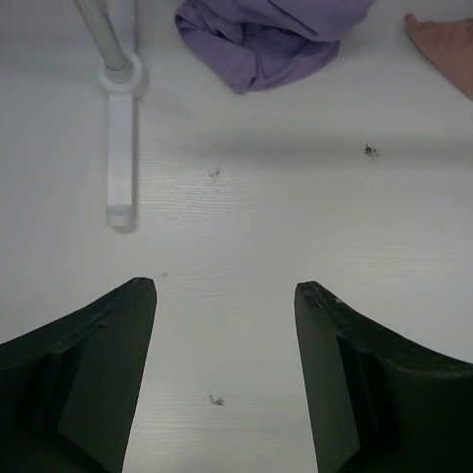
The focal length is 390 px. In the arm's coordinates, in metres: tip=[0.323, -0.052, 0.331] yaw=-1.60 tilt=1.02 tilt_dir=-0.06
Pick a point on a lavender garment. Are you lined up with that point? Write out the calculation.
Lavender garment: pixel (262, 44)
Spot straight below the gripper: (220, 291)
Offset right in the image ≈ 0.050 m
Offset up in the image ≈ 0.308 m
Image right, in the arm's axes = (cos(yaw), sin(yaw)) = (cos(-1.60), sin(-1.60)) = (-0.029, -1.000)
Image up, in the arm's axes = (-sin(yaw), cos(yaw)) = (1.000, -0.029)
Move = offset right × image right + offset up × image up = 0.050 × (-0.029, -1.000) + 0.308 × (1.000, -0.029) = (0.307, -0.059) m
Goal = tip + move = (0.323, -0.052) + (0.307, -0.059) = (0.630, -0.111) m
Distance to move = √(0.307² + (-0.059)²) = 0.313 m
Lined up (within 0.02 m)? 0.313 ≥ 0.02, so no
